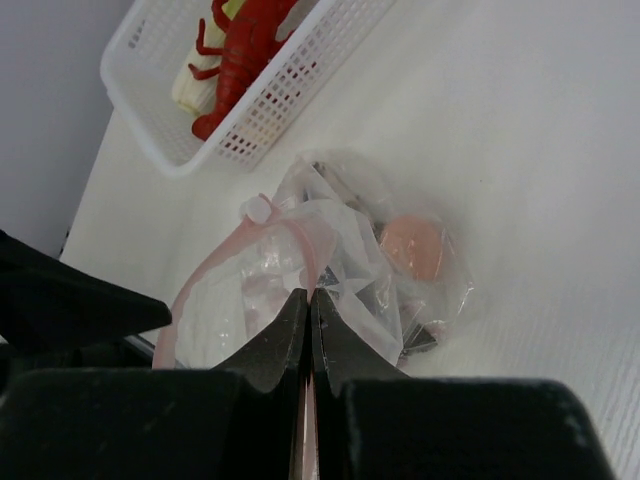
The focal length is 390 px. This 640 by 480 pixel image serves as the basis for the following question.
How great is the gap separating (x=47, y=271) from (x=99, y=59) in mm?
661

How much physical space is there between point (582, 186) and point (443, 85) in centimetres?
15.5

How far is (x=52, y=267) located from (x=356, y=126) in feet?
1.034

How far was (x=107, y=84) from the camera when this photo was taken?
0.467m

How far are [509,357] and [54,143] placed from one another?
2.427 feet

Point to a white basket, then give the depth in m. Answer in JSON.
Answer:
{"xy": [279, 111], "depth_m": 0.415}

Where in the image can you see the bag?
[345,225]

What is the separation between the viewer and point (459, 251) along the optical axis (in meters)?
0.336

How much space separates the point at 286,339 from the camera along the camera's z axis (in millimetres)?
94

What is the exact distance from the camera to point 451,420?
32 millimetres

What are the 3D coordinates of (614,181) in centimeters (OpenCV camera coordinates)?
(22.1, -4.6, 29.0)

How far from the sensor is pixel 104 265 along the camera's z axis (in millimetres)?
575

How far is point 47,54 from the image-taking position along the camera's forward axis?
614 millimetres

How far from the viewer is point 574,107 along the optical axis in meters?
0.314

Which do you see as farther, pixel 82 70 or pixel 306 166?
pixel 82 70

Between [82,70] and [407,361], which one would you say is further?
[82,70]

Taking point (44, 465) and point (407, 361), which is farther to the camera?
point (407, 361)

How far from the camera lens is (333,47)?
0.396m

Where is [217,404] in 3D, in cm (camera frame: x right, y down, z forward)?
(-0.8, 1.3, 3.2)
